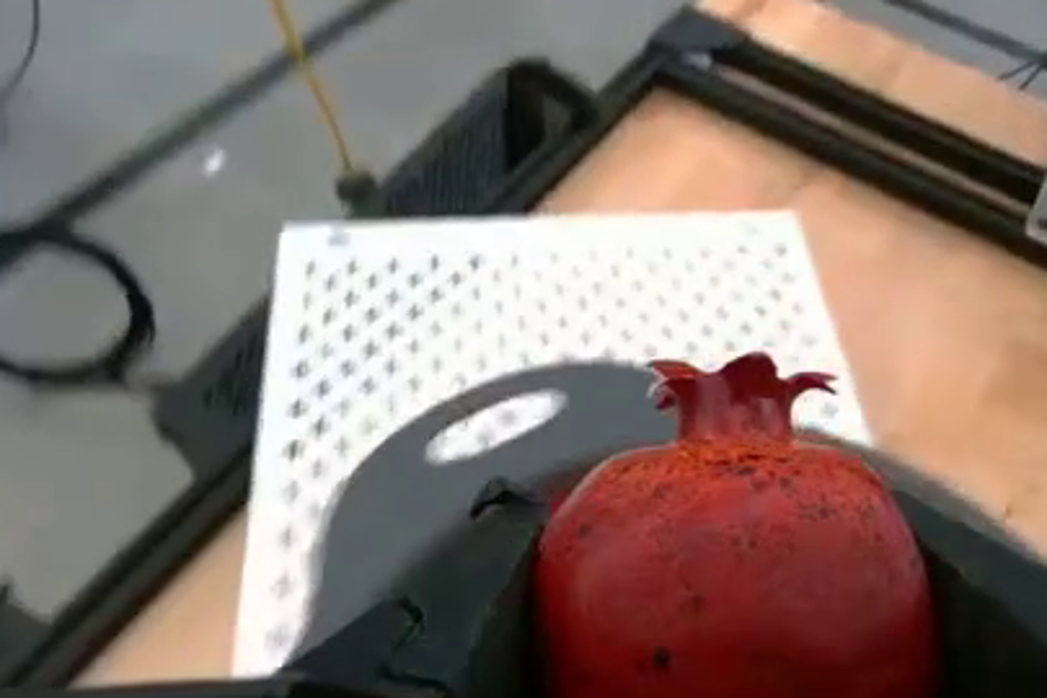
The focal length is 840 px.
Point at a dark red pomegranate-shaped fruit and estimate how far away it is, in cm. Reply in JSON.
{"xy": [732, 601], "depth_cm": 7.7}
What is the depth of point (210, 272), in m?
1.51
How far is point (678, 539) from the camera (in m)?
0.08
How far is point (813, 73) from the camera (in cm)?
61.8
